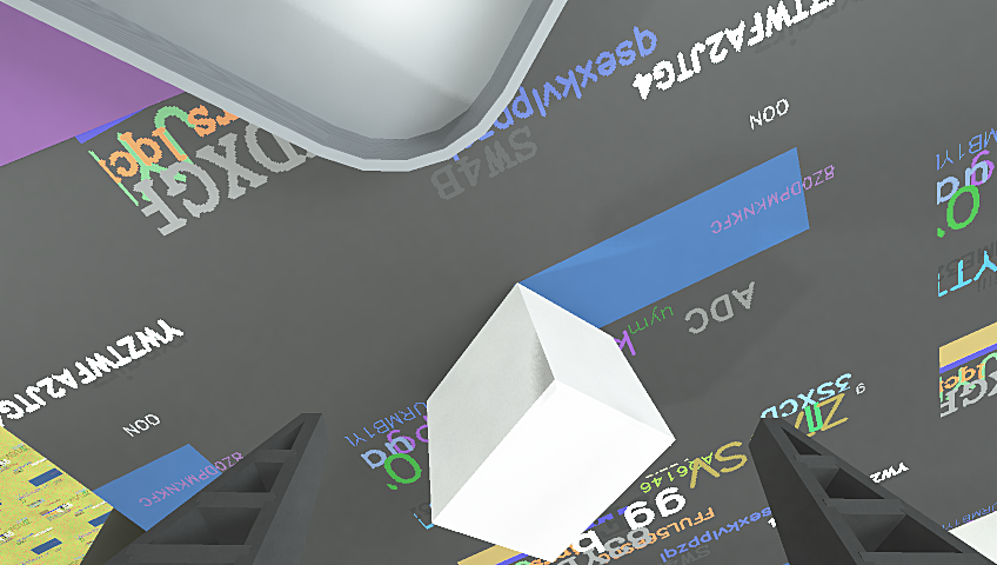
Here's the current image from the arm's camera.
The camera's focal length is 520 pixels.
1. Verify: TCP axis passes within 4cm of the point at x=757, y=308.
No
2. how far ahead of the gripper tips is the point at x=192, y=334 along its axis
It's 5.5cm.
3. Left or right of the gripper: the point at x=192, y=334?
The answer is left.
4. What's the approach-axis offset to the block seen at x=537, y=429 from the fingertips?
I'd say 1.3cm.
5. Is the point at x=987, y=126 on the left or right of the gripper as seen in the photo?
Right, that's it.
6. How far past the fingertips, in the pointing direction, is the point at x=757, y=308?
Roughly 8.7cm.
